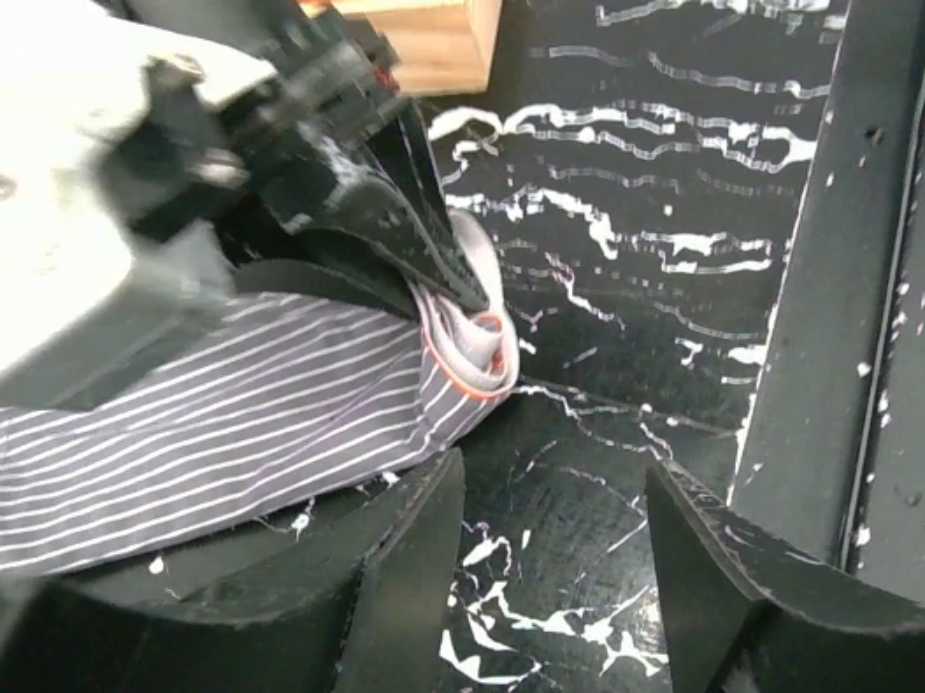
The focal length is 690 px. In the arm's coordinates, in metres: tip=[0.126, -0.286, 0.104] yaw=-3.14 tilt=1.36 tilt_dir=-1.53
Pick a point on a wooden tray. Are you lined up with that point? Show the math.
Wooden tray: pixel (439, 30)
Spot straight below the gripper: (595, 575)
Gap right in the picture ≈ -0.064 m
Gap up in the picture ≈ 0.239 m
Picture right, in the arm's axes = (cos(yaw), sin(yaw)) = (cos(-3.14), sin(-3.14)) = (-1.000, -0.002)
Picture up, in the arm's axes = (-sin(yaw), cos(yaw)) = (0.002, -1.000)
Move = gap right · picture right + gap up · picture up = -0.064 · (-1.000, -0.002) + 0.239 · (0.002, -1.000) = (0.064, -0.239) m
Target = tip + move = (0.126, -0.286) + (0.064, -0.239) = (0.190, -0.525) m
Length of the move = √(0.064² + (-0.239)²) = 0.247 m
Lined up (within 0.02 m)? 0.247 ≥ 0.02, so no
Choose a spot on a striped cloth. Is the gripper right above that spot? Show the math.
Striped cloth: pixel (309, 395)
Spot straight below the gripper: (595, 575)
Gap right in the picture ≈ -0.111 m
Gap up in the picture ≈ 0.070 m
Picture right, in the arm's axes = (cos(yaw), sin(yaw)) = (cos(-3.14), sin(-3.14)) = (-1.000, -0.002)
Picture up, in the arm's axes = (-sin(yaw), cos(yaw)) = (0.002, -1.000)
Move = gap right · picture right + gap up · picture up = -0.111 · (-1.000, -0.002) + 0.070 · (0.002, -1.000) = (0.111, -0.070) m
Target = tip + move = (0.126, -0.286) + (0.111, -0.070) = (0.237, -0.356) m
Length of the move = √(0.111² + (-0.070)²) = 0.131 m
Lined up (within 0.02 m)? 0.131 ≥ 0.02, so no
